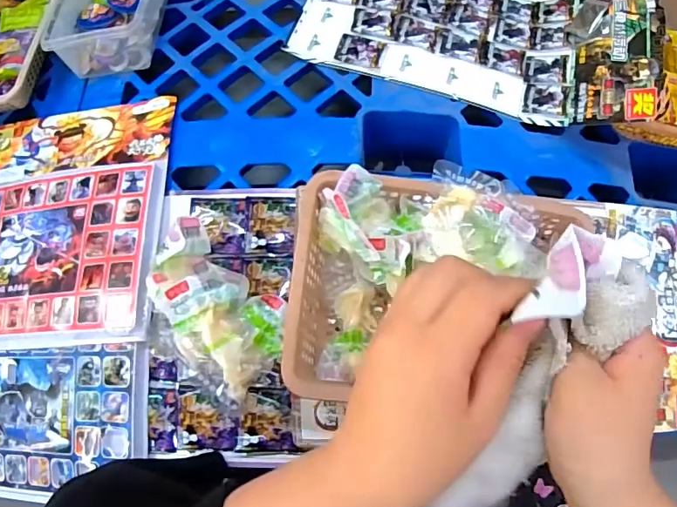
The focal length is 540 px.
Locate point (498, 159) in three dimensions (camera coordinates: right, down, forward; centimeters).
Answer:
(22.0, -13.8, 72.7)

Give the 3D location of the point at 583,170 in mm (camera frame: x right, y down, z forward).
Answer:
(346, -133, 714)

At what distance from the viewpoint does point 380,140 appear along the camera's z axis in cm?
78.7

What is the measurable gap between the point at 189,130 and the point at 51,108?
244mm

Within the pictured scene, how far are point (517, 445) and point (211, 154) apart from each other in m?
0.59

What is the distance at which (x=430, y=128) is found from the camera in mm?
763

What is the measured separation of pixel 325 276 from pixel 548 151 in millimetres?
376

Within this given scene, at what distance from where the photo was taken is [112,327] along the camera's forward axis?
60.6 centimetres

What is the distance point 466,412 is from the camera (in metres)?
0.21

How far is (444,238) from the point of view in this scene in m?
0.56

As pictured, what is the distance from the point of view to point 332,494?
0.22 meters

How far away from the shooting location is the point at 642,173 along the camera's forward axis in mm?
799

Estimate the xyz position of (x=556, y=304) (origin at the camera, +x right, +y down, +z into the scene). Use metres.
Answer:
(0.088, 0.019, 0.205)

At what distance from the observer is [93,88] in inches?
29.04

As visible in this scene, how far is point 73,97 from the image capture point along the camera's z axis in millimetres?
734
